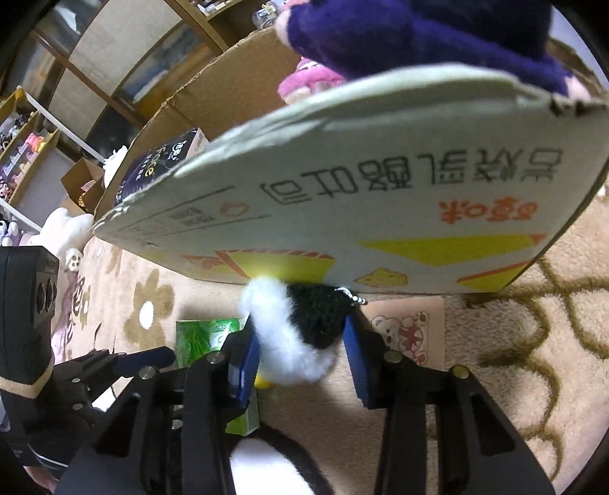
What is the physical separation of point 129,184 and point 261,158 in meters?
0.13

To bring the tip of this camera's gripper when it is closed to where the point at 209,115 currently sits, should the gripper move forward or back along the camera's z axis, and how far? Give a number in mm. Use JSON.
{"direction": "forward", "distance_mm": 49}

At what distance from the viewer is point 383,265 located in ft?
0.24

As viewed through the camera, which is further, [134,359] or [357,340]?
[134,359]

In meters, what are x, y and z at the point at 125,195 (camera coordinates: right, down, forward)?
(-0.110, -0.035, 0.112)

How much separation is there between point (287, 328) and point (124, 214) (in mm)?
82

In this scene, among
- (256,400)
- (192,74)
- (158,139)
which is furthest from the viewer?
(192,74)

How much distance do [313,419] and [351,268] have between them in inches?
3.62

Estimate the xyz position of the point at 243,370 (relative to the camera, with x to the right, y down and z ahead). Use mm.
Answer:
(-21, 42, 74)

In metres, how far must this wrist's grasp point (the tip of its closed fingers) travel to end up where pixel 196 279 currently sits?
0.12

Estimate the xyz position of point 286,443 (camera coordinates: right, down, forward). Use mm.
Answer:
(-10, 115, 107)

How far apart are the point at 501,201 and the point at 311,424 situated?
134mm

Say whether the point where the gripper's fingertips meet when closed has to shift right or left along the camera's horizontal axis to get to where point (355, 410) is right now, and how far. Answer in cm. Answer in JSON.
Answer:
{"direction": "right", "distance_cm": 2.6}

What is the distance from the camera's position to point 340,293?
0.369 ft

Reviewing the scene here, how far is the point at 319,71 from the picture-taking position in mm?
87

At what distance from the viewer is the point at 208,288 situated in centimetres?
18.9

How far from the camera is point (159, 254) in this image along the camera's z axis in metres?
0.12

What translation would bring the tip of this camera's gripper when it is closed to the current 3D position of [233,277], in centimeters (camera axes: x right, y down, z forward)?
(-4.3, -2.2, 0.8)

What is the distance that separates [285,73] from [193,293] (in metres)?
0.20

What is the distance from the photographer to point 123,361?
0.421 feet

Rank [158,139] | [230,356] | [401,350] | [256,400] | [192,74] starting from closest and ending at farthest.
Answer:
[230,356]
[401,350]
[256,400]
[158,139]
[192,74]

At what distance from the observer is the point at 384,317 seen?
0.364 feet

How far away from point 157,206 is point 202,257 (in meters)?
0.05

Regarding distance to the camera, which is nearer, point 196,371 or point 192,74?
point 196,371

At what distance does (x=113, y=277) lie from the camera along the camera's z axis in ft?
1.05

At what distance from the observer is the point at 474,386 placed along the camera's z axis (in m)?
0.06

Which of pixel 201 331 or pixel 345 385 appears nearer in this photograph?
pixel 345 385
